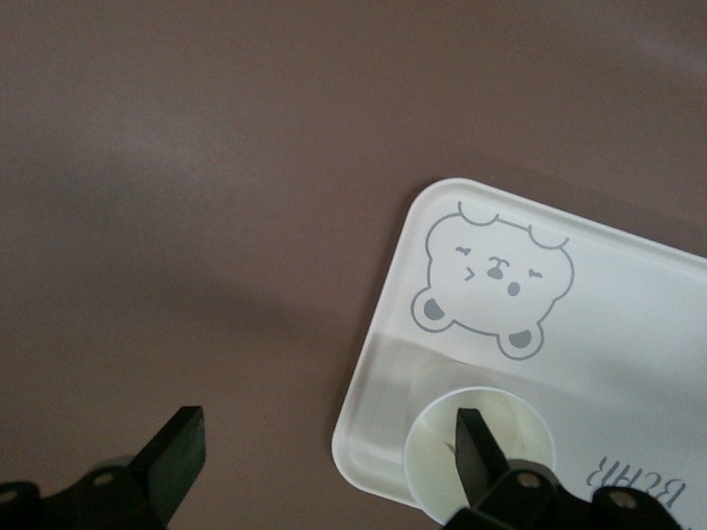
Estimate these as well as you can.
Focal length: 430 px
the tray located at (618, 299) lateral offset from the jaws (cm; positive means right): 19
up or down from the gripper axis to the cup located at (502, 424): down
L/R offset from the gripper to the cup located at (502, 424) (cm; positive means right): 10
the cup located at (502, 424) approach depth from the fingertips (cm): 10
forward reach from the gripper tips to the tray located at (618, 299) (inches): 5
